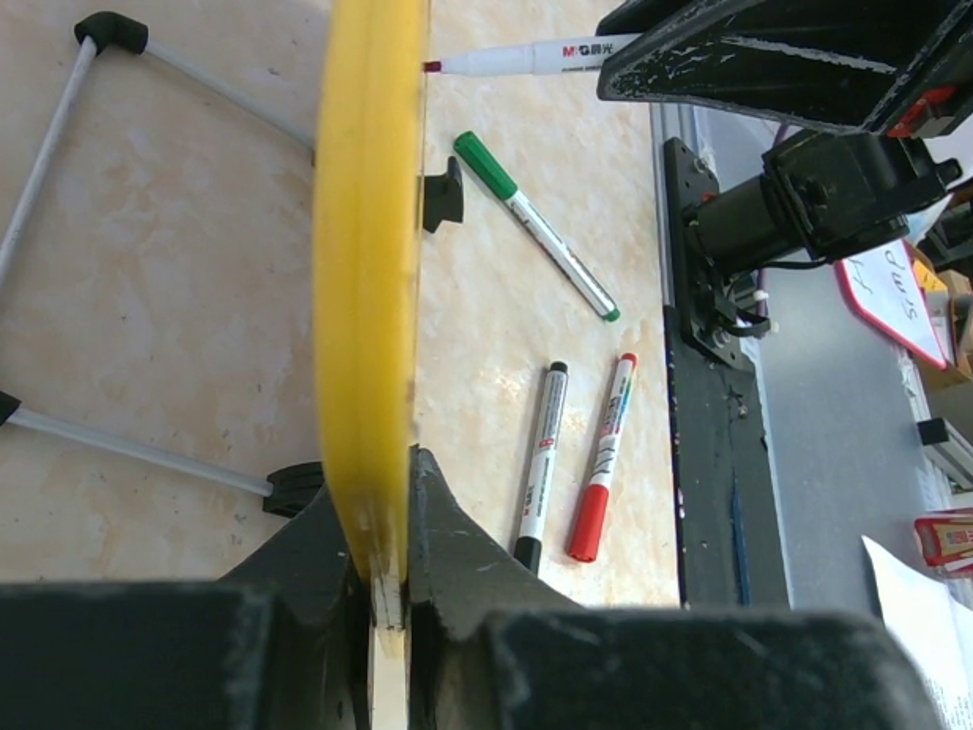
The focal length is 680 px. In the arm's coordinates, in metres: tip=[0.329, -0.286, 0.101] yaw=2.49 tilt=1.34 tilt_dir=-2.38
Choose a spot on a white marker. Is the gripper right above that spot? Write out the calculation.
White marker: at (563, 55)
Spot straight below the gripper: (223, 532)
Offset right in the image ≈ 0.048 m
Offset up in the image ≈ 0.135 m
Image right, in the arm's axes = (cos(yaw), sin(yaw)) = (cos(2.49), sin(2.49)) = (-0.795, 0.606)
Image up, in the arm's axes = (-sin(yaw), cos(yaw)) = (-0.606, -0.795)
Move = offset right × image right + offset up × image up = 0.048 × (-0.795, 0.606) + 0.135 × (-0.606, -0.795) = (-0.120, -0.078) m
New position = tip + move = (0.329, -0.286) + (-0.120, -0.078) = (0.209, -0.364) m
Length of the move = √((-0.120)² + (-0.078)²) = 0.143 m
Lined up (within 0.02 m)? 0.143 ≥ 0.02, so no
